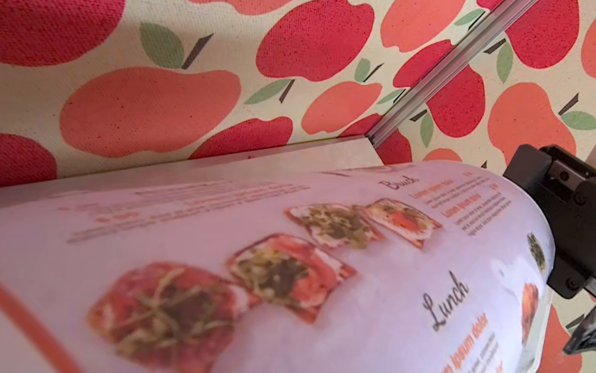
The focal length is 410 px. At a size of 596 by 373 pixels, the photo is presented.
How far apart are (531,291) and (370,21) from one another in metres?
0.479

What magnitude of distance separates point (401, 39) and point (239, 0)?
321 mm

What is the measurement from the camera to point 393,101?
0.844 meters

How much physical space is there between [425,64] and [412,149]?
18.1cm

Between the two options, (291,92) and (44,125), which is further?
(291,92)

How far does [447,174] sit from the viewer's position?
0.169 metres

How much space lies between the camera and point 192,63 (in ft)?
1.458

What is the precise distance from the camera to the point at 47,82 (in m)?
0.377

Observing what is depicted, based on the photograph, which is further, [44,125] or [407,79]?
[407,79]

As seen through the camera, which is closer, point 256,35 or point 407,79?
point 256,35

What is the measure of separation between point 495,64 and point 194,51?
0.576 metres

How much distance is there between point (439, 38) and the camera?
0.702 meters

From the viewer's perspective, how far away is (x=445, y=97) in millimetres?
817

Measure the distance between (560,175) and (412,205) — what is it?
0.112 metres

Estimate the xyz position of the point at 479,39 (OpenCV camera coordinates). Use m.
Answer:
(0.347, -0.266, 0.741)

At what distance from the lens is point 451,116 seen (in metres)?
0.814

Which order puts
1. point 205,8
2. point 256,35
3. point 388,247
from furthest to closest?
point 256,35
point 205,8
point 388,247

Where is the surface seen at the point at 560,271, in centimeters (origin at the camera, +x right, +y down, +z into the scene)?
(14.1, 4.3, 19.4)

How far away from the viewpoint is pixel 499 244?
135mm

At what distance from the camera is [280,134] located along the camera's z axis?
682mm

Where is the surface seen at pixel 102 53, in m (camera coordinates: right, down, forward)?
(-0.150, -0.099, 0.380)

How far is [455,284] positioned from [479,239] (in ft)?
0.105

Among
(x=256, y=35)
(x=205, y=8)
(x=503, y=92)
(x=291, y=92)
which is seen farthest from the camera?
(x=503, y=92)
